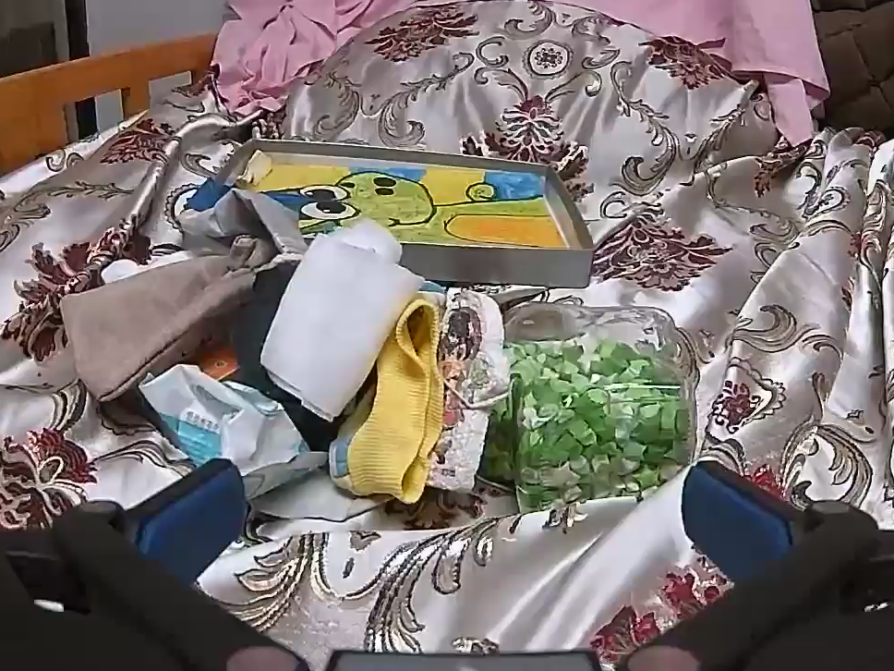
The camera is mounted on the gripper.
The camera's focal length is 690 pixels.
Q: What width must the gripper clear to close on the yellow sock? No need to be exact. Reply in plain English.
A: Edge to edge, the yellow sock spans 4cm.
Q: distance from camera to the patterned satin bedspread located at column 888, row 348? No need to be exact. Reply in plain English.
A: The patterned satin bedspread is at a depth of 34cm.
Q: What does the yellow sock measure lengthwise? No need to be exact. Reply in plain English.
A: The length of the yellow sock is about 9cm.
